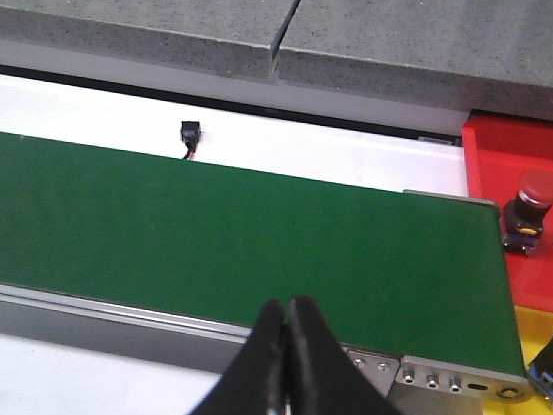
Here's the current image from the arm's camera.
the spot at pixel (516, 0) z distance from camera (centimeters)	63.3
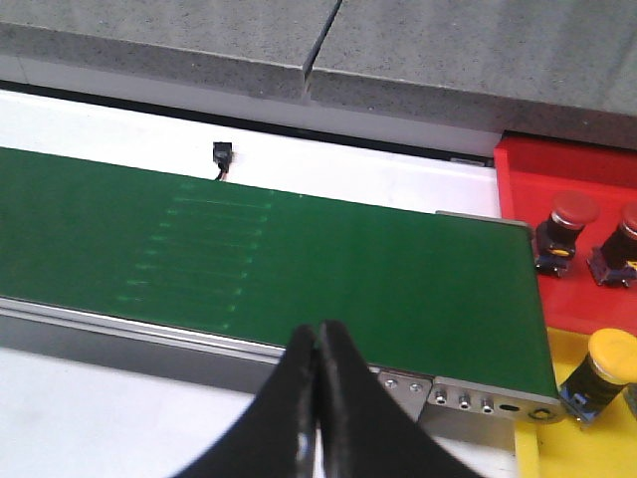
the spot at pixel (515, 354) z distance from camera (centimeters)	31.8
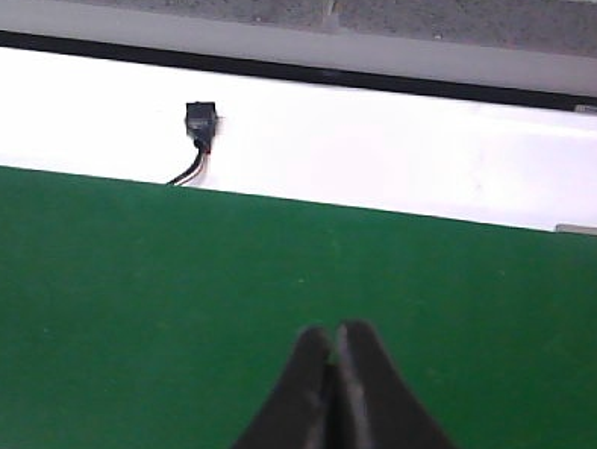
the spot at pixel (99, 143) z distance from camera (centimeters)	51.5
